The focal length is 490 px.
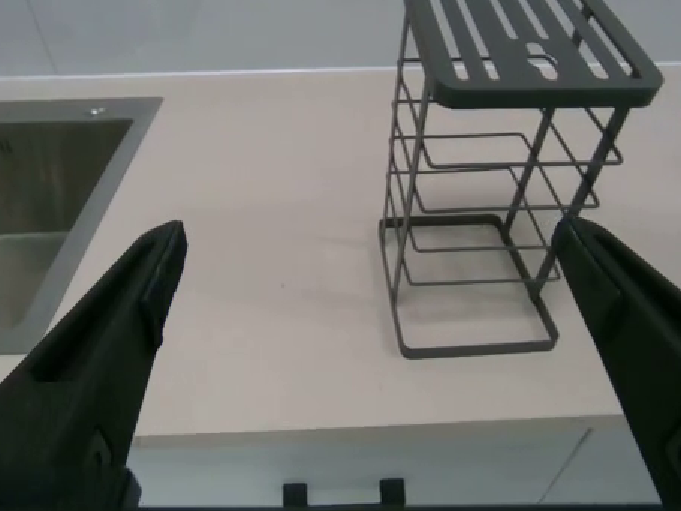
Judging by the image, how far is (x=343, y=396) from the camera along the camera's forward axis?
12.80 inches

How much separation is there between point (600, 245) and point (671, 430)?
4.5 cm

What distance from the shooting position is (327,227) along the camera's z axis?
45.4cm

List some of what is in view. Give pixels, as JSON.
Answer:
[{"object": "rack", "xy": [527, 56]}]

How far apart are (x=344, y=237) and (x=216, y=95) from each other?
344 millimetres

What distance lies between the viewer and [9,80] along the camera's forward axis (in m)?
0.696

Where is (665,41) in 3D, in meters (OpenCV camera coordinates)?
(0.505, -0.333, 0.769)

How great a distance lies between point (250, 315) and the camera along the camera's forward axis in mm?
376

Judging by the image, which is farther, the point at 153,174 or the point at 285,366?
the point at 153,174

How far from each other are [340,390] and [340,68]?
551mm

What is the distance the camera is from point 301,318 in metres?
0.374

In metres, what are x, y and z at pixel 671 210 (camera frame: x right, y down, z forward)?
(0.324, -0.044, 0.483)

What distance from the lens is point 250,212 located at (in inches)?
18.53

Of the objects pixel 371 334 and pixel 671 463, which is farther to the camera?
pixel 371 334

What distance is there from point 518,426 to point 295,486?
7.21 inches

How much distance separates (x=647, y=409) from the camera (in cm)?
9.3

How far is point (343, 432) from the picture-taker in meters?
0.311

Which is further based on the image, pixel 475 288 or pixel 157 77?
pixel 157 77
